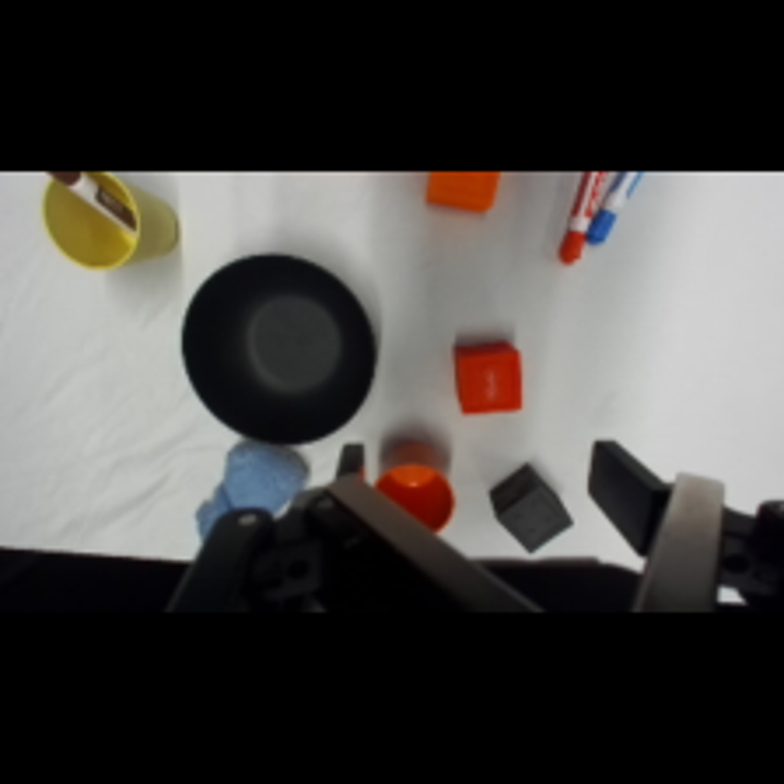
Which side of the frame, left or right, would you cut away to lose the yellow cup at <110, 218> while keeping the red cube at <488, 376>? left
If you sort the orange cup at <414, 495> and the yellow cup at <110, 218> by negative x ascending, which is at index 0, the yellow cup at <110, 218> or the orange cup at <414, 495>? the orange cup
